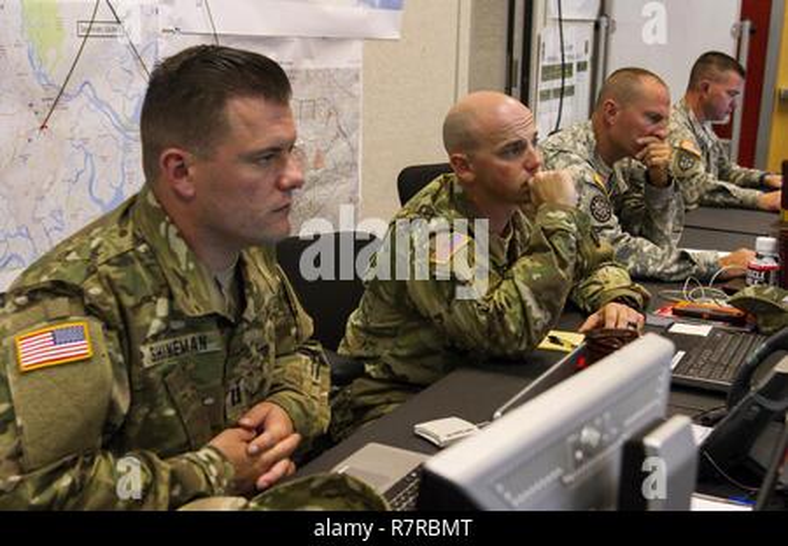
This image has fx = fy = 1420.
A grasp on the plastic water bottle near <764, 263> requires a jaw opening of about 0.07m.
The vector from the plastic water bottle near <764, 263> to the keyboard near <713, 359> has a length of 0.65m.
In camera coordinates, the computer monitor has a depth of 1.85m.
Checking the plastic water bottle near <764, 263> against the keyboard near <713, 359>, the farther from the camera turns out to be the plastic water bottle.
